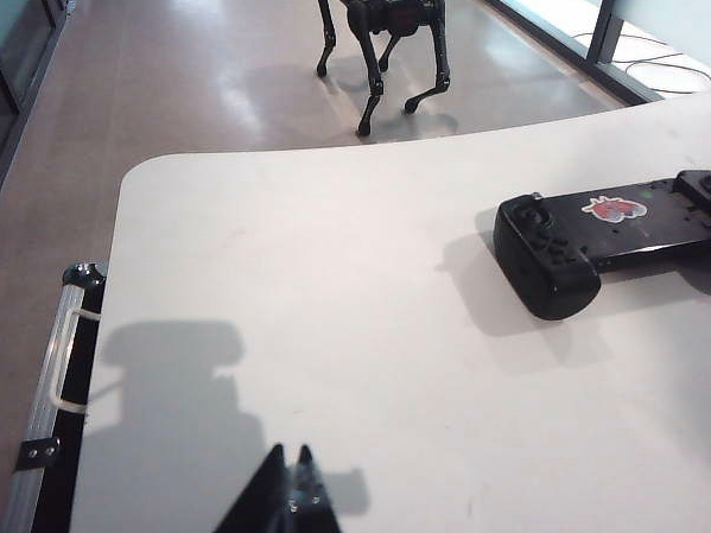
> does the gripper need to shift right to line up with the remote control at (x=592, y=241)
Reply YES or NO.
YES
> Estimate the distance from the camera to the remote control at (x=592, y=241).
0.414 meters
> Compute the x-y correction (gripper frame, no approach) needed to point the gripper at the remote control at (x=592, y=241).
right 0.199 meters, down 0.116 meters
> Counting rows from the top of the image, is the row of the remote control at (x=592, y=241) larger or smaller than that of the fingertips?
smaller
